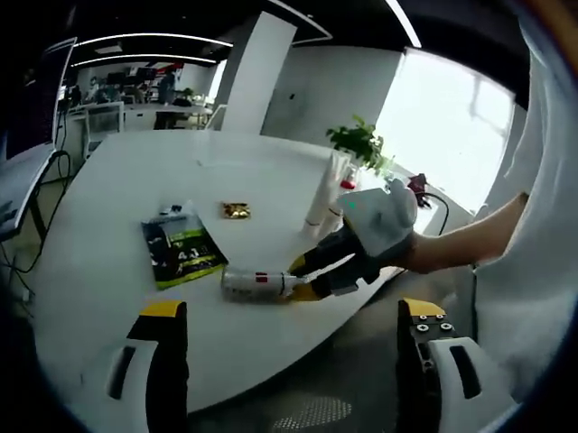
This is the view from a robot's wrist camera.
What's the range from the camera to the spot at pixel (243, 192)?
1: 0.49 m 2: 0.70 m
1
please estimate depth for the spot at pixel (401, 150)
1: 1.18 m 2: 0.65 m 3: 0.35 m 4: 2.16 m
4
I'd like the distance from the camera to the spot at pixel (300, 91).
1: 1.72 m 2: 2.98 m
2
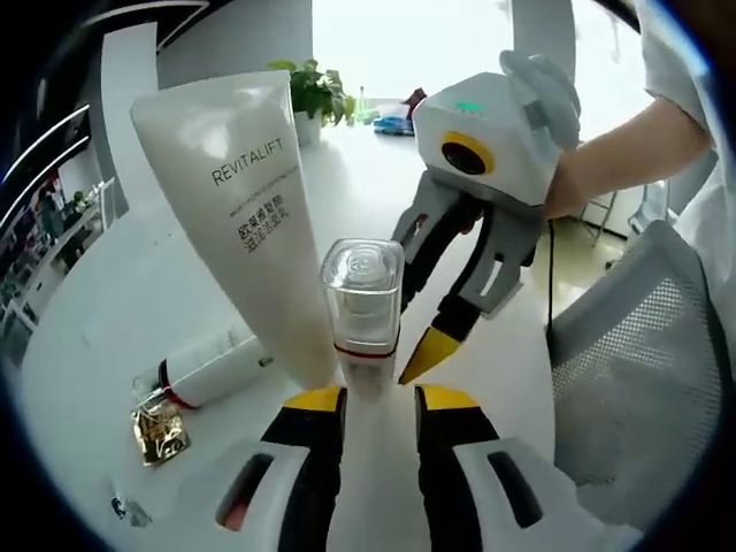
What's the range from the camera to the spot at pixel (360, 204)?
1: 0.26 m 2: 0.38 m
2
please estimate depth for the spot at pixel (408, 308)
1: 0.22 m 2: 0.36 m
1
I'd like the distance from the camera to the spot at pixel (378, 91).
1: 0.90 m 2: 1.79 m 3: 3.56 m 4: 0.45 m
2
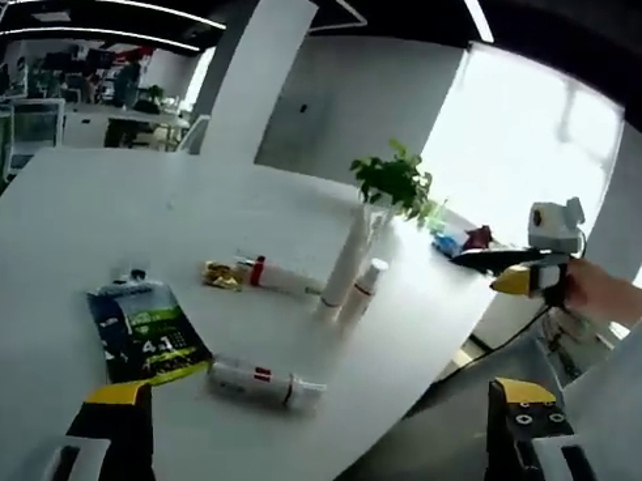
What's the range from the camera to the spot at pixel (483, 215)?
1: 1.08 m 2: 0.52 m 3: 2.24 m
3
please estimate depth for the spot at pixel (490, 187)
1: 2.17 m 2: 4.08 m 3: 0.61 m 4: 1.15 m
1
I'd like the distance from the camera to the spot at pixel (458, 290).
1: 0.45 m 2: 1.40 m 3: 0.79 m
3
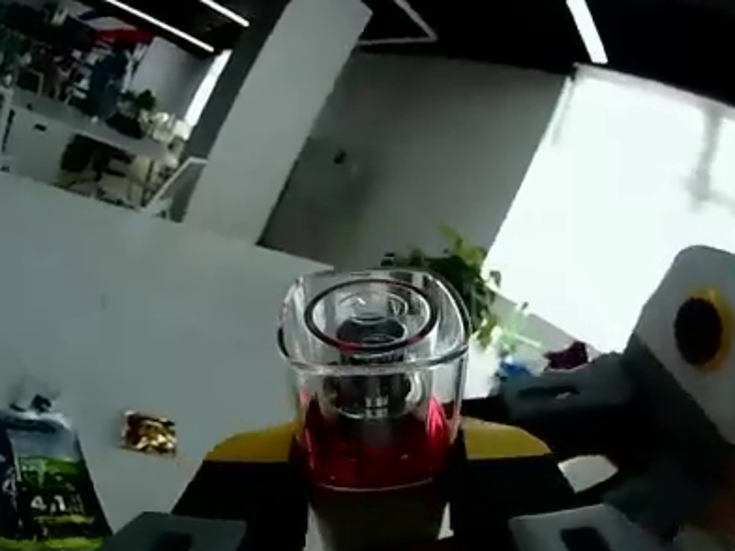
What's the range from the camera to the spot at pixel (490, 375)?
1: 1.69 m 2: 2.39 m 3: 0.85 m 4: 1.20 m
4
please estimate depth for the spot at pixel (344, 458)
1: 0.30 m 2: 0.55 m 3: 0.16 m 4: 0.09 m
4
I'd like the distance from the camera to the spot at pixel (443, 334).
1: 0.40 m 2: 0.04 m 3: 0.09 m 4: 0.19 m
3
